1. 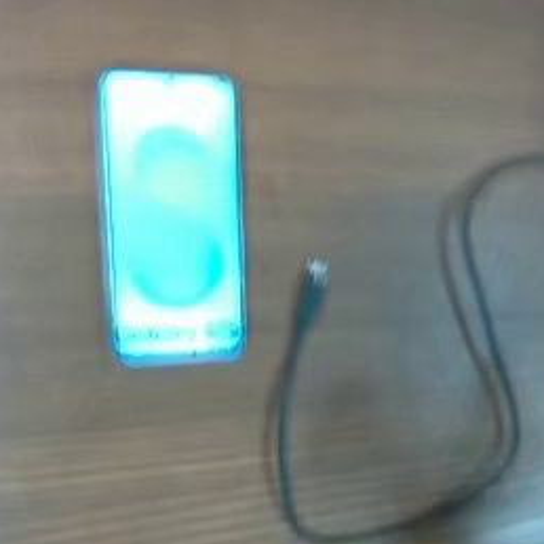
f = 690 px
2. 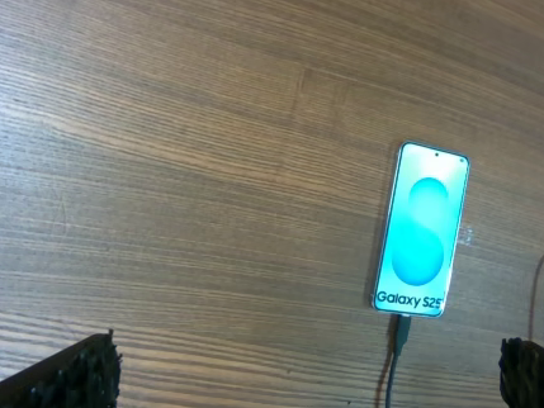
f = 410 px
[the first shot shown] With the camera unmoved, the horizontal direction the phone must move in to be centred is right.
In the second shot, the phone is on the right.
